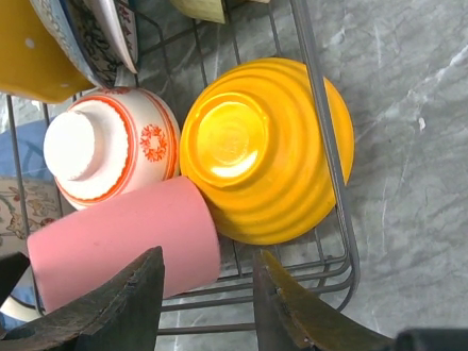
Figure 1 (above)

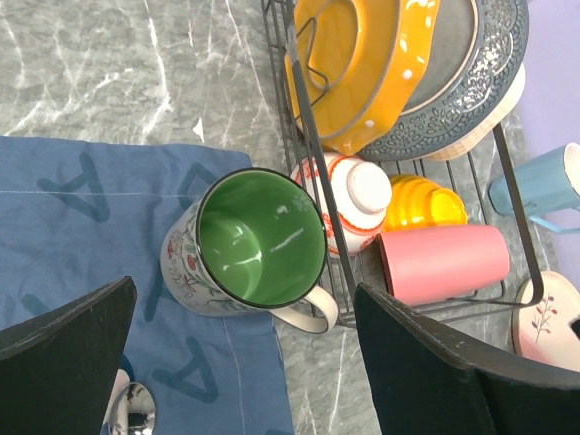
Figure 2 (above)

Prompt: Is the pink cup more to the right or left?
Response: right

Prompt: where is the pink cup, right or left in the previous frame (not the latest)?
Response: left

